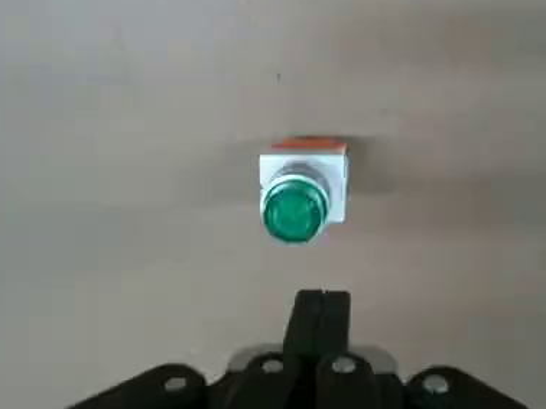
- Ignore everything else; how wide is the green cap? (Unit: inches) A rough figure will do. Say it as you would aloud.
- One inch.
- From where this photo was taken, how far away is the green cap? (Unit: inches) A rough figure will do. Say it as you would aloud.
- Eight inches.
